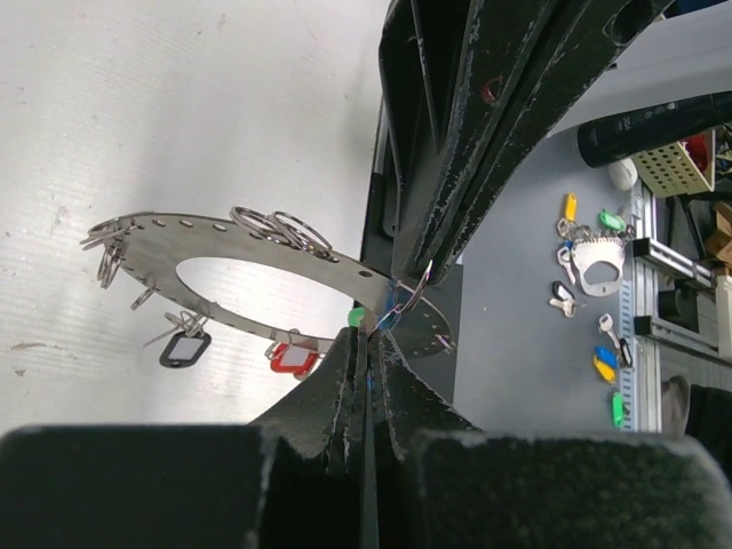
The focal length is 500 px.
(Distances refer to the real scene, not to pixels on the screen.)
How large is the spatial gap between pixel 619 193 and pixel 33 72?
2.527 ft

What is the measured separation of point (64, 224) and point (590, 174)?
0.683 m

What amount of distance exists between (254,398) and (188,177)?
0.178 meters

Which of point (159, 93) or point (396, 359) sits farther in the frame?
point (159, 93)

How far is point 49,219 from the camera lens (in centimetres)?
32.6

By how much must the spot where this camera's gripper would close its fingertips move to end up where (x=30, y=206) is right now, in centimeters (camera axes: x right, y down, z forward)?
(-21.7, -6.4, 17.2)

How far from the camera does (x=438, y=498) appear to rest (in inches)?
1.22

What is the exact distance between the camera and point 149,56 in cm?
38.0

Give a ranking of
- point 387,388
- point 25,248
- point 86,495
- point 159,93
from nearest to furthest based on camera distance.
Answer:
1. point 86,495
2. point 387,388
3. point 25,248
4. point 159,93

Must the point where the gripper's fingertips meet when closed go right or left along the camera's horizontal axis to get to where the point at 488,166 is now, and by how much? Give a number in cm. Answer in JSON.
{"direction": "right", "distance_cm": 3.0}

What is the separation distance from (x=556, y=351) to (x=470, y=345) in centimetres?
15.9

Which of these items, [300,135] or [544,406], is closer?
[300,135]

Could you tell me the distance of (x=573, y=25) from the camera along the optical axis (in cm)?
10.7

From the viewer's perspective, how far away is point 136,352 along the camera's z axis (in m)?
0.344

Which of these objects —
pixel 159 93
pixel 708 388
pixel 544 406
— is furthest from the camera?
pixel 708 388

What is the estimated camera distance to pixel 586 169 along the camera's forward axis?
0.732 metres

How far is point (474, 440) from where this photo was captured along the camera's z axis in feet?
0.108

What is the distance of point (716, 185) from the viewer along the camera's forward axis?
317.2 cm

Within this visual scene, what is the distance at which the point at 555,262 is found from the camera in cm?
65.2

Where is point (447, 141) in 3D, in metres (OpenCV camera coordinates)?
(0.021, -0.034, 0.126)

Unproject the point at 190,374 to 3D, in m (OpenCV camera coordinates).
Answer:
(-0.127, 0.073, 0.362)

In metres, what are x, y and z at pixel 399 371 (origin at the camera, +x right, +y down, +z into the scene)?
(0.007, 0.021, 0.106)

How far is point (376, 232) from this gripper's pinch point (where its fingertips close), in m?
0.338

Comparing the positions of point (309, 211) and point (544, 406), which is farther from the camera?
point (544, 406)

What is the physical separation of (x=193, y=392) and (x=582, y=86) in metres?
0.329

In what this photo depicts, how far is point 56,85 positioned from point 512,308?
489 millimetres

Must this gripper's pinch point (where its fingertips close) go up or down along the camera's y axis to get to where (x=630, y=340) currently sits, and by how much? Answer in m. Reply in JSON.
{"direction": "down", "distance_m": 0.080}
